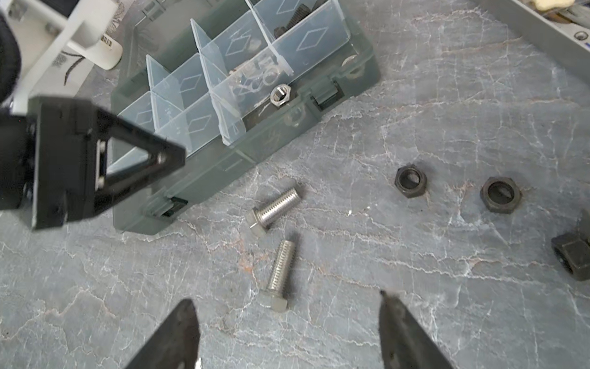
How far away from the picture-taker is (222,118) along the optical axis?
0.971 ft

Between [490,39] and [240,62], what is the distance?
0.251 m

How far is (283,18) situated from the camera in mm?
338

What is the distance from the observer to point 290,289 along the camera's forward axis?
27.7 centimetres

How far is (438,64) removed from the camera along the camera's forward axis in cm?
27.0

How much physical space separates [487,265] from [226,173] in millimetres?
220

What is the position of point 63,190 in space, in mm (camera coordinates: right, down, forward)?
(-127, 2, 173)

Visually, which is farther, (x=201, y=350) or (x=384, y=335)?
(x=201, y=350)

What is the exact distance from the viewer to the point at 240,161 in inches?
12.03

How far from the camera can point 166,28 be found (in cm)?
47.8

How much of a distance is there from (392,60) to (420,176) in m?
0.114

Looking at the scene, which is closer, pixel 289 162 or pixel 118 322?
pixel 289 162

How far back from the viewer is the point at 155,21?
499 mm

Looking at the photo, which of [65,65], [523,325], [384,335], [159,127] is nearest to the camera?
[384,335]

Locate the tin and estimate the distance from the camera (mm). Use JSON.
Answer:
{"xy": [547, 24], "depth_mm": 213}

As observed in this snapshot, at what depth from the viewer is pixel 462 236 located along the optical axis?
9.07 inches

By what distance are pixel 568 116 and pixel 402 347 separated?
22.6 cm

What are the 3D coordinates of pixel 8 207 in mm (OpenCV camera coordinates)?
(-158, 11, 175)
